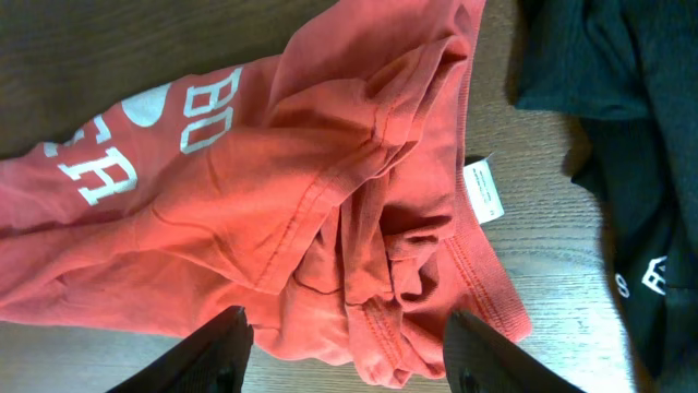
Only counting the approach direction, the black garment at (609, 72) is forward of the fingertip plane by 3 in.
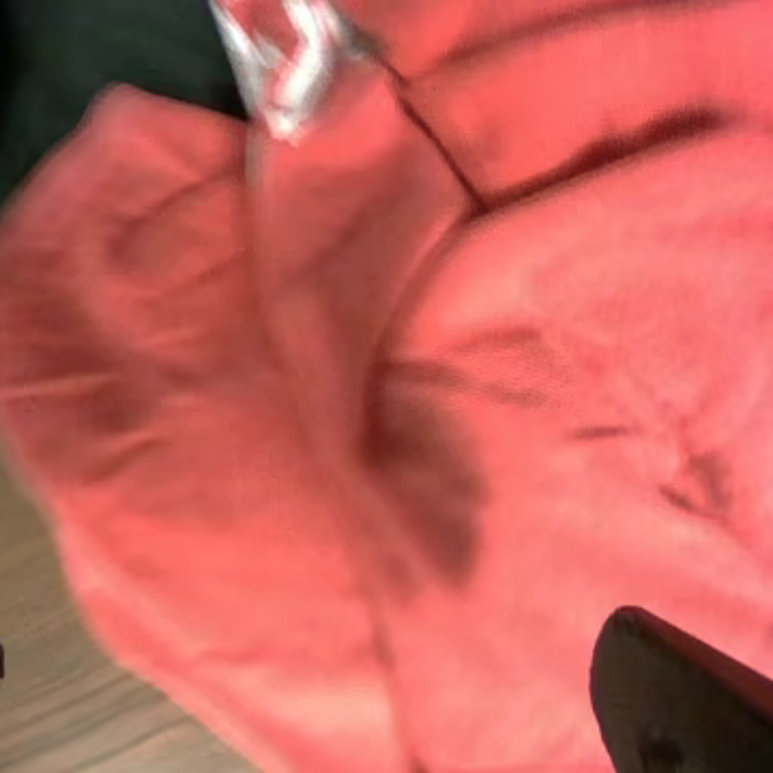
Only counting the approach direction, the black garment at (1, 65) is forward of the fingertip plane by 5 in.
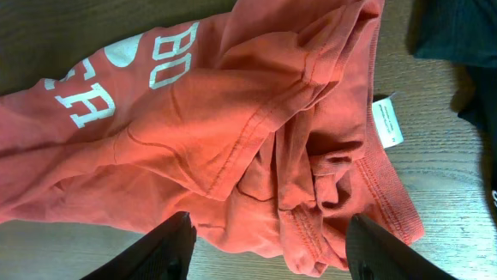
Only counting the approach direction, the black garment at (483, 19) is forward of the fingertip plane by 3 in.
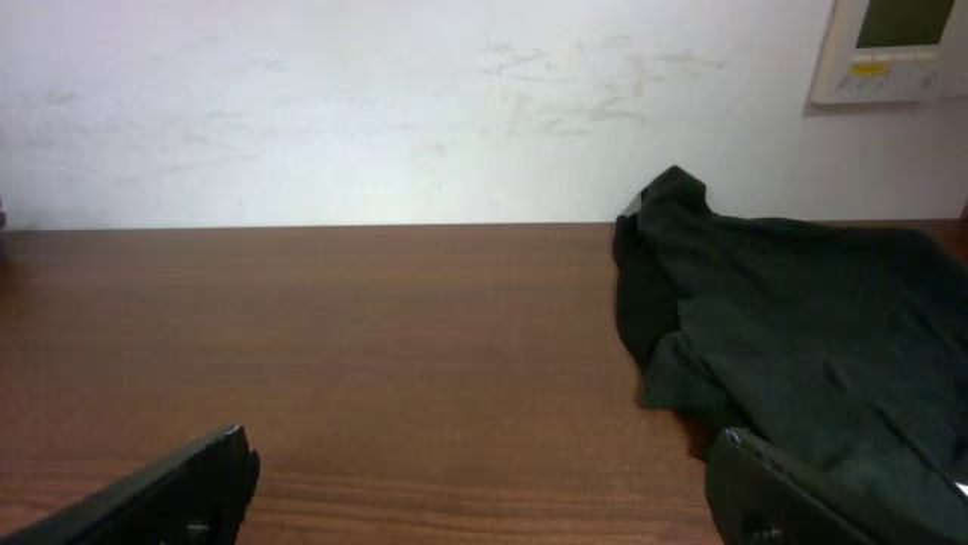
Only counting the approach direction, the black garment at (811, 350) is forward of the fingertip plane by 8 in.
